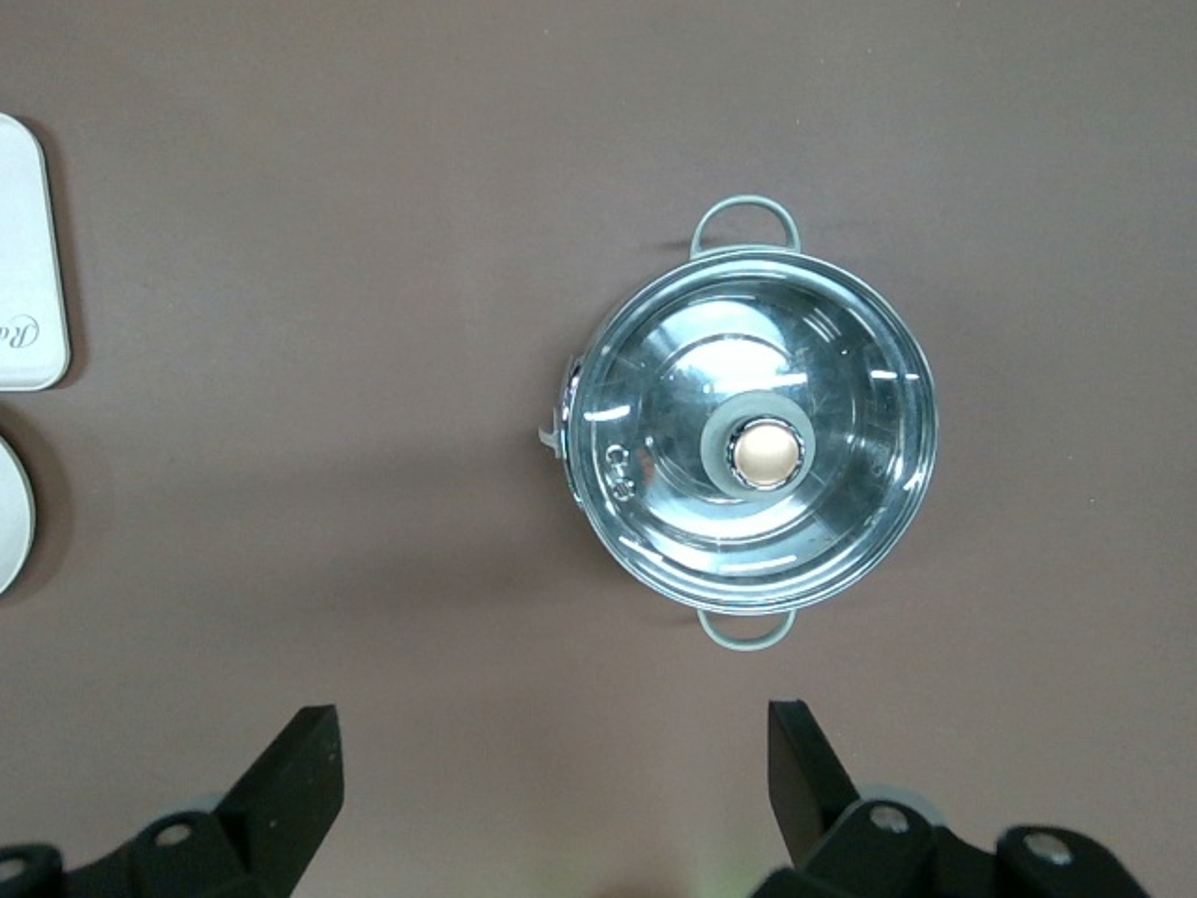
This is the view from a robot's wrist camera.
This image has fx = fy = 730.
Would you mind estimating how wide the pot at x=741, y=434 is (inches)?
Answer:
9.6 inches
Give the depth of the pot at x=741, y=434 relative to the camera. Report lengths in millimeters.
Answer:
426 millimeters
